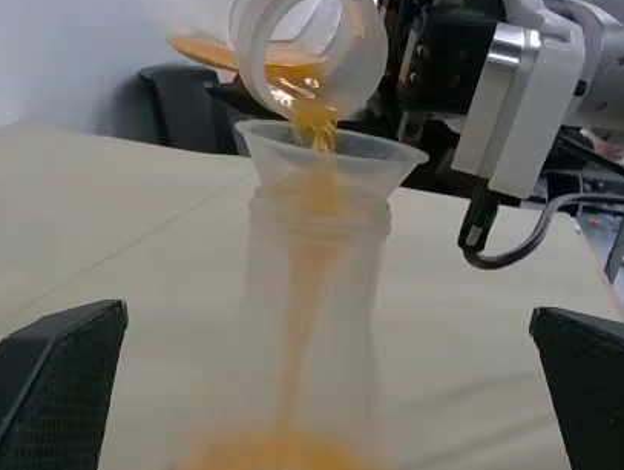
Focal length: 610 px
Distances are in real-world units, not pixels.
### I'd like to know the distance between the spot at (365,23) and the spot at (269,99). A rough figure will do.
Roughly 39 millimetres.

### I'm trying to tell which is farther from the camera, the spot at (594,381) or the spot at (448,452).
The spot at (448,452).

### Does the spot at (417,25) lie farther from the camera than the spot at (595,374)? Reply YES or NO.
YES.

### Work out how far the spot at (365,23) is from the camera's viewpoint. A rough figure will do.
Roughly 198 millimetres.

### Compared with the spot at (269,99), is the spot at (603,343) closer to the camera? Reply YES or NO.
YES.

